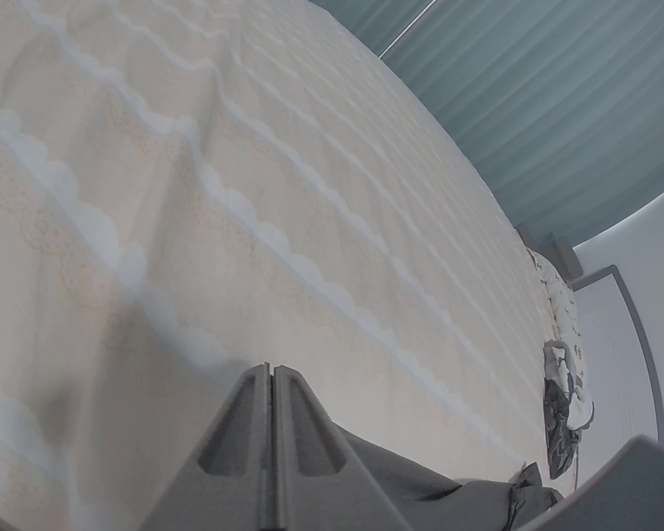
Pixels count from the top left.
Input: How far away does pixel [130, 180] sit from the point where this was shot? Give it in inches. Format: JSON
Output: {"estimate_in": 4.1}
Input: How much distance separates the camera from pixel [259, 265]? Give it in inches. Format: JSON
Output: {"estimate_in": 5.7}
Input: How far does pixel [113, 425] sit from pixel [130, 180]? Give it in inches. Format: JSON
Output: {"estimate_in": 4.4}
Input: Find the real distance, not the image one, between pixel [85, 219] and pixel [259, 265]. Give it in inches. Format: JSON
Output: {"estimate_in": 3.6}
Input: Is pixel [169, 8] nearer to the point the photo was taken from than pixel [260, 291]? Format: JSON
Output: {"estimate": false}
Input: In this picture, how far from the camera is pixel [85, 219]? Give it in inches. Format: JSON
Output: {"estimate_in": 3.2}
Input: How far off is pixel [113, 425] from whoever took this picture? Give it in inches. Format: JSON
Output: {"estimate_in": 2.7}
